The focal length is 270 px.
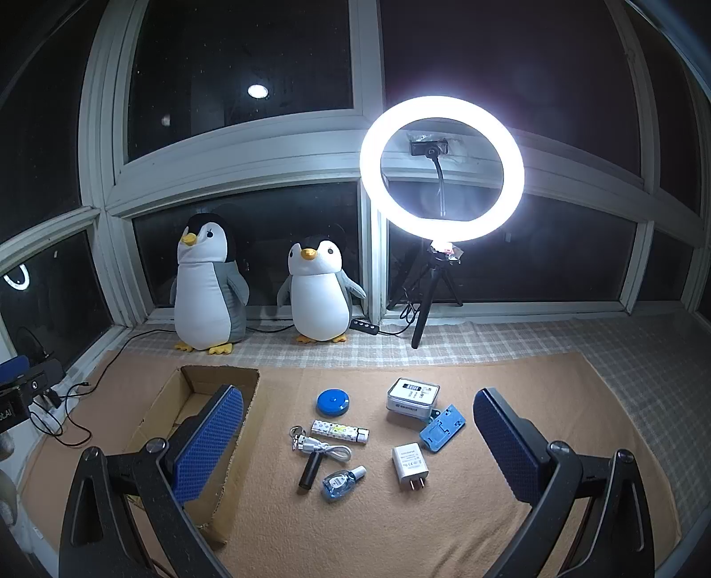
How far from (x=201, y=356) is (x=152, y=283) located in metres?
0.352

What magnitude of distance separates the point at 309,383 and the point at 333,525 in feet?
0.837

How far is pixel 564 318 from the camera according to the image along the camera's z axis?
2.002ft

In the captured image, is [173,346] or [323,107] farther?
[173,346]

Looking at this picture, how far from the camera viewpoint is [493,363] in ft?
1.570

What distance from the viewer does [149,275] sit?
0.642m

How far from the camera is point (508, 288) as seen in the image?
0.633 m

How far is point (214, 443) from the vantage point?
0.081 metres

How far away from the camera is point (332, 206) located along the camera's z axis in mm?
555

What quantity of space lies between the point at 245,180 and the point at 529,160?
0.587 meters

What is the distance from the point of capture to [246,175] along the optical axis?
0.463 metres

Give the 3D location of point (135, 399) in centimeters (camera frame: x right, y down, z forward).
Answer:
(-44.1, 18.1, 39.0)

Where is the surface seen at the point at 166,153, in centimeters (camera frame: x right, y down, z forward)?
(-42.9, -35.0, 43.1)

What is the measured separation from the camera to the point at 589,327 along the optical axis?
1.838 feet

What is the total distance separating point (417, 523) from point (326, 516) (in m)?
0.106

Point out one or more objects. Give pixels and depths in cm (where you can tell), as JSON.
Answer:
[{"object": "white plug adapter", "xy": [410, 466], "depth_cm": 29.1}, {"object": "white cable", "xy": [318, 446]}, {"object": "patterned tube", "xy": [340, 430], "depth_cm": 36.0}, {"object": "blue round tin", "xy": [333, 401], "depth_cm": 40.6}, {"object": "black cylinder", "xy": [310, 470], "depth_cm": 29.8}, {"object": "tan mat", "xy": [445, 534], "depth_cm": 22.1}]

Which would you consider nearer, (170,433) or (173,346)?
(170,433)
